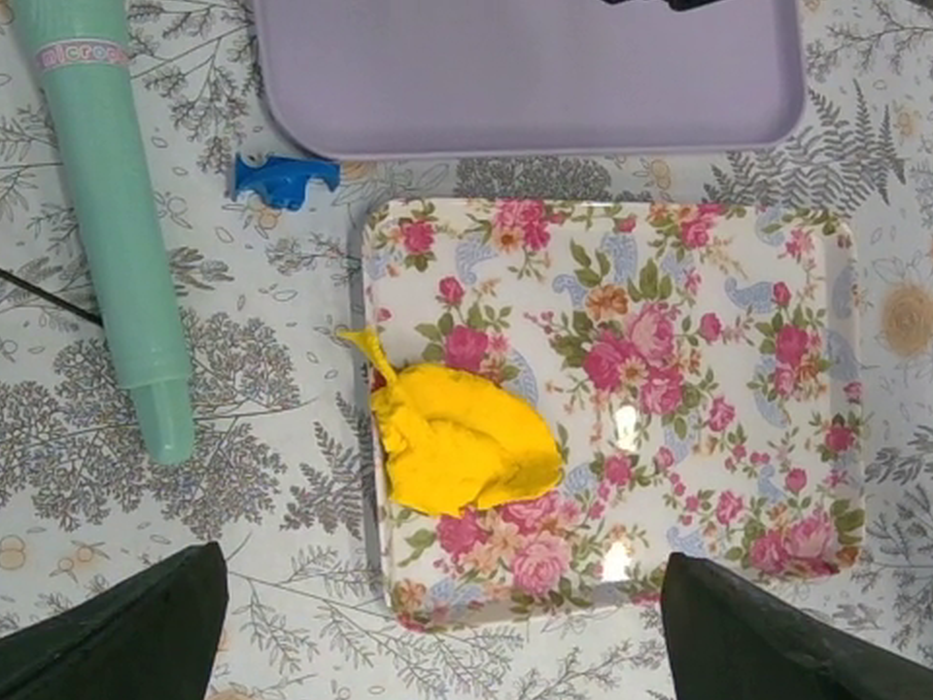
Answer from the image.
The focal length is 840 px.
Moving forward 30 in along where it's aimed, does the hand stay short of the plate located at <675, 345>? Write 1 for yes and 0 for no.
0
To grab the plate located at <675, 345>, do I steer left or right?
right
